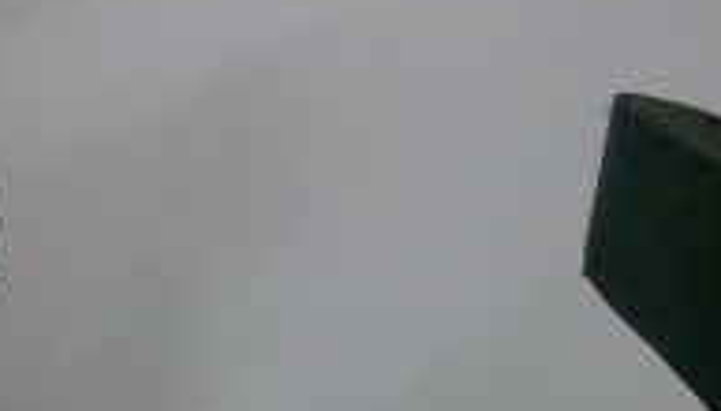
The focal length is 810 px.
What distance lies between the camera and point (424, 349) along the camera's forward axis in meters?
0.18

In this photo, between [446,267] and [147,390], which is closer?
[147,390]

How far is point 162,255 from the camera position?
0.17 m

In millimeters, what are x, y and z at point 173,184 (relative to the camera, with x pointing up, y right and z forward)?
(4, -41, 172)

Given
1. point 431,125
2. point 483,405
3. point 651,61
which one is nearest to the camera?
point 483,405

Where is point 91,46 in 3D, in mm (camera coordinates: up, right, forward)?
(36, -61, 175)

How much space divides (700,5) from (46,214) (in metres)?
0.22

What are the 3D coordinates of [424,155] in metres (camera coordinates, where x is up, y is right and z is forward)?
(0.013, 0.015, 0.205)

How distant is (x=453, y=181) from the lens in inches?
8.10

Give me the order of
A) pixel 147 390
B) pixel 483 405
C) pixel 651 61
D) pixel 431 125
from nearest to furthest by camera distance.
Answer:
pixel 147 390, pixel 483 405, pixel 431 125, pixel 651 61

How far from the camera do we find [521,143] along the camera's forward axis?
220 millimetres

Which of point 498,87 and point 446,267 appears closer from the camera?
point 446,267

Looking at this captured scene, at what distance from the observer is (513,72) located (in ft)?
0.75

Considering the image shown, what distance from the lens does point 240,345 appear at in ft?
0.55

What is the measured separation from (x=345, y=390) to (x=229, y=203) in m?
0.05

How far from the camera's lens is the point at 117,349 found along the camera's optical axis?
0.15 meters

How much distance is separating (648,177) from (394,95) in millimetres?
112

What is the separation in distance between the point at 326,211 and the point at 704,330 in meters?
0.10

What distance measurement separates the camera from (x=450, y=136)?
0.691 feet

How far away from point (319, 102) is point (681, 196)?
11.3 cm

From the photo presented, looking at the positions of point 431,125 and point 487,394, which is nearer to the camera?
point 487,394

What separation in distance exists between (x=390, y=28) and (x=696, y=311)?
136 millimetres

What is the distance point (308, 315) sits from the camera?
0.17 m
